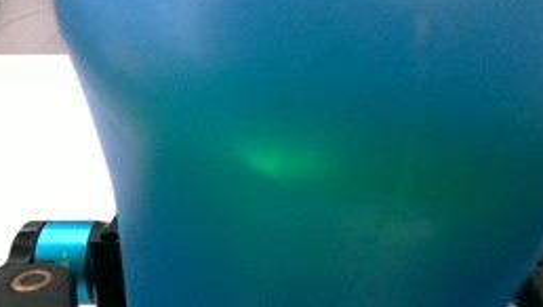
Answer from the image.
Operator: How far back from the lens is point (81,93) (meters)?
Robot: 0.370
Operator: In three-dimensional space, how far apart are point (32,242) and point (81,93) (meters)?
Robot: 0.311
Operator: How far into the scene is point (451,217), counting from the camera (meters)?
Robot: 0.050
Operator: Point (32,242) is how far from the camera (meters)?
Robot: 0.087
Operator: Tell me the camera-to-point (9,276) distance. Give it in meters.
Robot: 0.070
